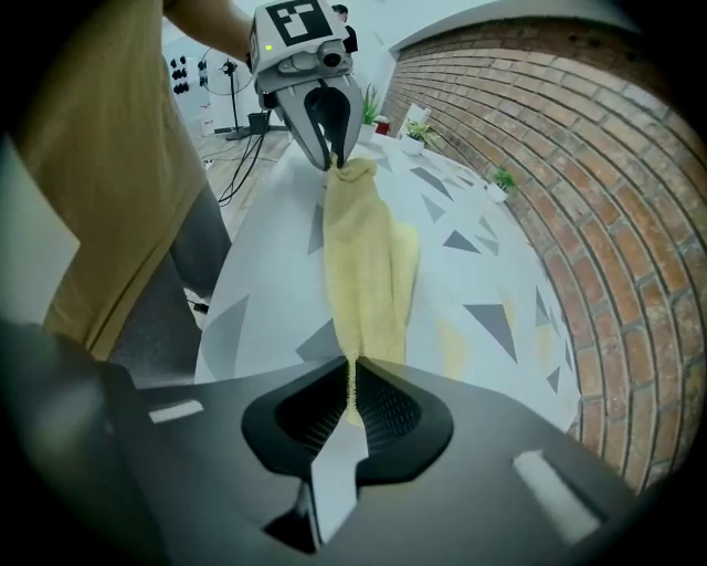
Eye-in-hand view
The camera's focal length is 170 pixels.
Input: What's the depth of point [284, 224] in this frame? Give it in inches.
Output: 6.6 in.
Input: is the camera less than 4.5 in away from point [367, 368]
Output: Yes.
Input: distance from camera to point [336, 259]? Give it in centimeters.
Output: 15.1 cm.
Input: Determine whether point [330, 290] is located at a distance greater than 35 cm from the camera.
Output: No.
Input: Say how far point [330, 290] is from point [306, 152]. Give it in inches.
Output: 5.8 in.
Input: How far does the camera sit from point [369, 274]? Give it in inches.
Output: 5.8 in.
